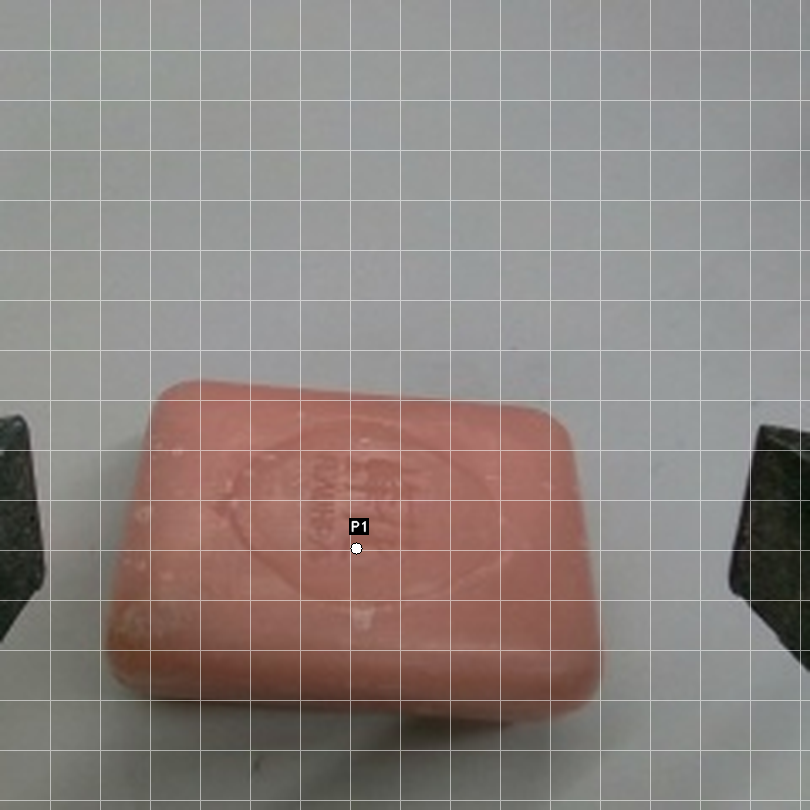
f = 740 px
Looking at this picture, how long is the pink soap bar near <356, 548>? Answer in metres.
0.073
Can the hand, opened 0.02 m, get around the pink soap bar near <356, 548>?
No.
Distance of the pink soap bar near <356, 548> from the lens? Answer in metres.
0.114
